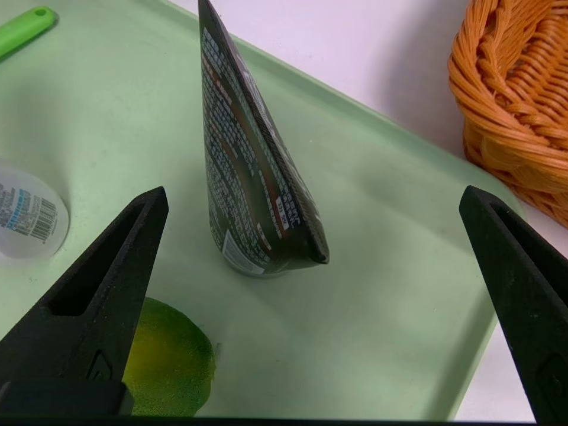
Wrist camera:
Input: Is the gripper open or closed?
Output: Open
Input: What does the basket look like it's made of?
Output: Woven wicker or rattan-like strands
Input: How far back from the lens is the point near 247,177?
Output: approximately 11.1 centimeters
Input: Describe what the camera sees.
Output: A dark package with small printed text stands upright on a pale green tray, between two black gripper fingers. A green and yellow fruit-like object, a whitish container with a barcode and part of a bright green object are also on the tray. An orange-brown basket sits beside it at the upper right, on a white surface.
